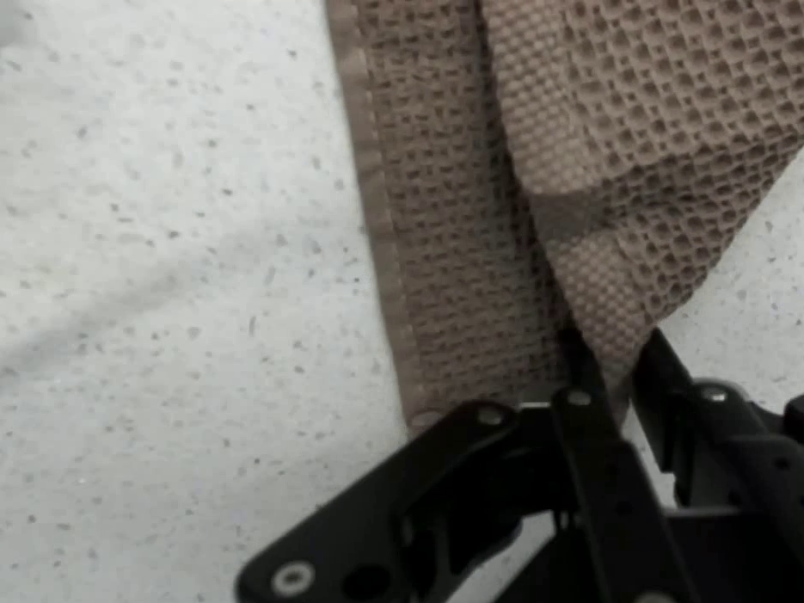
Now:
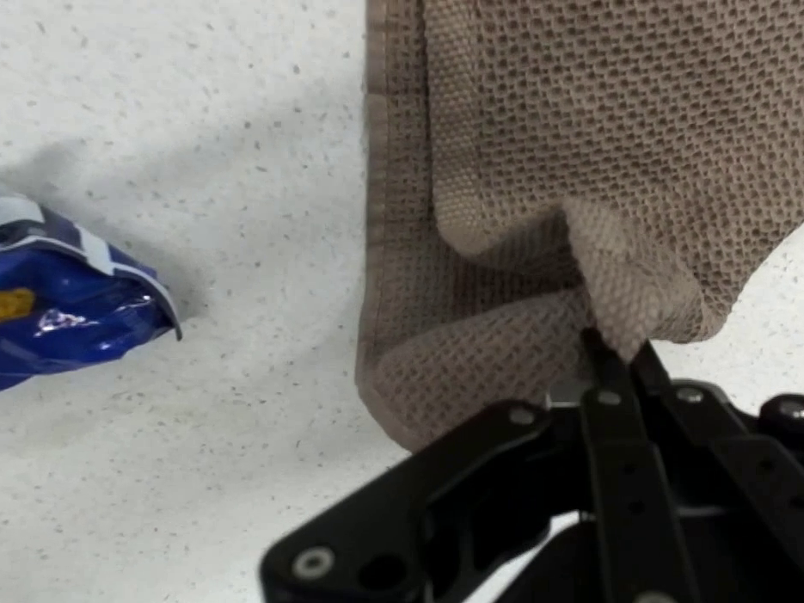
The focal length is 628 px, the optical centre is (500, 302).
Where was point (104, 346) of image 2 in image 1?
out of view
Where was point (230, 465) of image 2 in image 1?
[139, 379]
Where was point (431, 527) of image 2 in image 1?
on the gripper
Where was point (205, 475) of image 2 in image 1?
[97, 401]
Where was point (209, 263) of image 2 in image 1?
out of view
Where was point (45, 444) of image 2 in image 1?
out of view
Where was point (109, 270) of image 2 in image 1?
out of view
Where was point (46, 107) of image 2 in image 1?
out of view
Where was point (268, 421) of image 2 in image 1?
[191, 278]
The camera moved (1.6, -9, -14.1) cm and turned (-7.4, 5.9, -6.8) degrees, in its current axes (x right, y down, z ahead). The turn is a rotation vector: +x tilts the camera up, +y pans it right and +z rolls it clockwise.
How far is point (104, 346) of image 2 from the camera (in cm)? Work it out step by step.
Match in image 1: out of view, so can't triangulate
Depth by eye: about 21.8 cm
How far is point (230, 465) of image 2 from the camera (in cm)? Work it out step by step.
Match in image 1: (139, 379)
Lens distortion: small
Corrected for the turn = (139, 379) rotated by (7.4, -5.9, 6.8) degrees = (46, 250)
Disparity in y = 250 - 465 = -215 px
Pixels from centre = 250 - 302 = -52 px
Depth = (focal length * move down - pixels from centre * move ahead) / disparity = (628 * (-9) - (-52) * (-14.1)) / (-215) = (-5652 - 733.2) / (-215) = -6385.2 / (-215) = 29.7 cm
